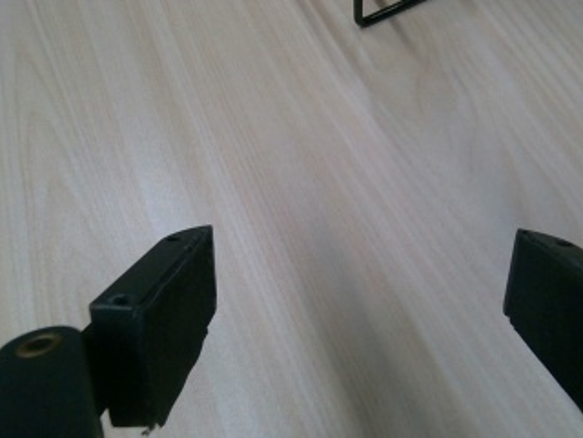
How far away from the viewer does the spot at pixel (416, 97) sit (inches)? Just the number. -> 7
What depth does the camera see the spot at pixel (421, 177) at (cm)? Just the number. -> 17
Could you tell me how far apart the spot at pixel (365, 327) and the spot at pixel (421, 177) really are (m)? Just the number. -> 0.07
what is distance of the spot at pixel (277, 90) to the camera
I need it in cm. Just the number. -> 19
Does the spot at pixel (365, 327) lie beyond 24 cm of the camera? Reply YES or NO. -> NO
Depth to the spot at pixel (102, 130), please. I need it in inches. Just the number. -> 8
